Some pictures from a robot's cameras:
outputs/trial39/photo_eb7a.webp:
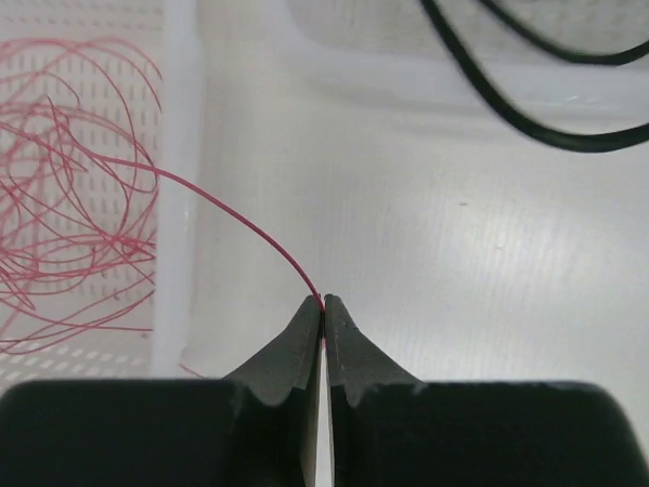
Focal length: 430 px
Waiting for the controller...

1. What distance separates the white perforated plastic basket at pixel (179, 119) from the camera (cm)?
19.1
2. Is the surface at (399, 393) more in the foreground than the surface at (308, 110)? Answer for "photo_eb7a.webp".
Yes.
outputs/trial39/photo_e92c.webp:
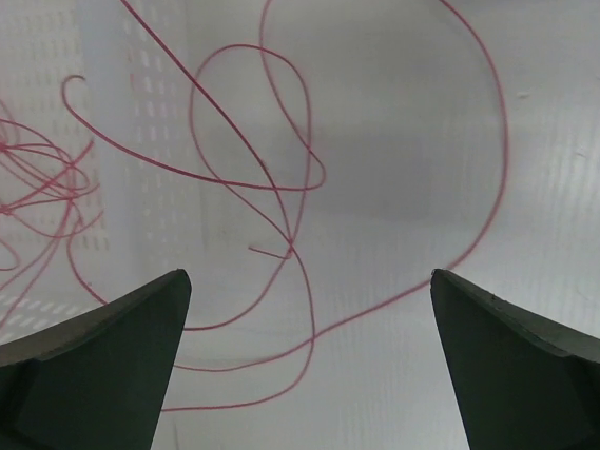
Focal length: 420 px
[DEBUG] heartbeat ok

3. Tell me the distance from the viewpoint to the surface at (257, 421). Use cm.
28.5
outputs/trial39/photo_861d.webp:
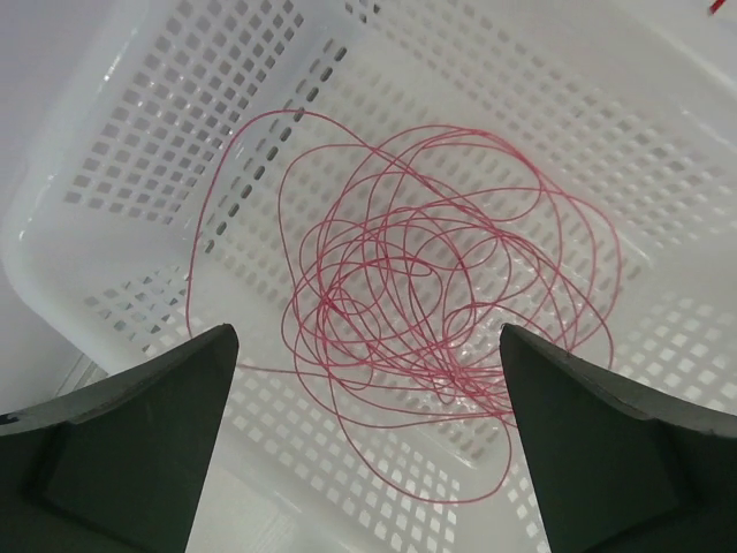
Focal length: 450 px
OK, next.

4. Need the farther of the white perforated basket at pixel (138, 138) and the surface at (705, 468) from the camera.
white perforated basket at pixel (138, 138)
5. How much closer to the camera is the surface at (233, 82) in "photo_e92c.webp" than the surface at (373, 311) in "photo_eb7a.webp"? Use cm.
6.0
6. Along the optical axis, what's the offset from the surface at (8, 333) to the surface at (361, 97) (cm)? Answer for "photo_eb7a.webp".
-6.1
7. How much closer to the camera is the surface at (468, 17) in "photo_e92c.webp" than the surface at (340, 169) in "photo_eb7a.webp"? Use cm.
10.1
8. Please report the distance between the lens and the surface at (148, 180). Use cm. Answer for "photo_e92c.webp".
26.6
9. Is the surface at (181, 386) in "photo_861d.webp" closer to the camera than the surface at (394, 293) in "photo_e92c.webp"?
Yes.
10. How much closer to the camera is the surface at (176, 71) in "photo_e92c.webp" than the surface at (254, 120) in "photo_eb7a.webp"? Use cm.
4.8
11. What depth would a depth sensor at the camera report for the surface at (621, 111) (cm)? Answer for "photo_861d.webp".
21.0
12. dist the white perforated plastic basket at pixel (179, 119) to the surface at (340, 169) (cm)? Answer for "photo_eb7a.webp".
12.1
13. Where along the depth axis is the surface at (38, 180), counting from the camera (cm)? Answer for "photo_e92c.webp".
30.3
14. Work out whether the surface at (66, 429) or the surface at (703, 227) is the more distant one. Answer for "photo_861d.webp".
surface at (703, 227)
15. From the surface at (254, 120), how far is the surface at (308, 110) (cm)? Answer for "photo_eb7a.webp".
3.8
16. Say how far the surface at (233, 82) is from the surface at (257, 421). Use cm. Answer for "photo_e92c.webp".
22.2
